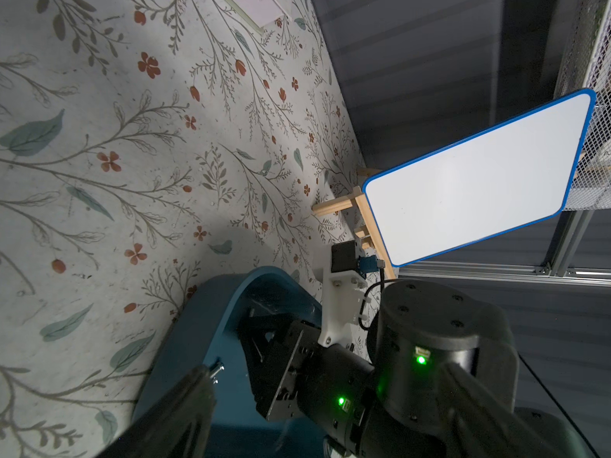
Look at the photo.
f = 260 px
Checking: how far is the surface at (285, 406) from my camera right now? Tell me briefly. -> Roughly 19.7 centimeters.
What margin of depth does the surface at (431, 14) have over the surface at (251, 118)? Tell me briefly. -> It's 11.0 centimeters deeper.
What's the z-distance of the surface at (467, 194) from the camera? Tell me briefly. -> The camera is 38.6 centimeters from the surface at (467, 194).
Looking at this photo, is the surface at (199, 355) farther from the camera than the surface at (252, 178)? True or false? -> false
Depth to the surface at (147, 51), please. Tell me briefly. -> The camera is 20.9 centimeters from the surface at (147, 51).
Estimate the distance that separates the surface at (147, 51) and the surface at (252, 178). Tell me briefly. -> Approximately 13.5 centimeters.
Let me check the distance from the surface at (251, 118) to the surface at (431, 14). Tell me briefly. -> Somewhere around 35.9 centimeters.
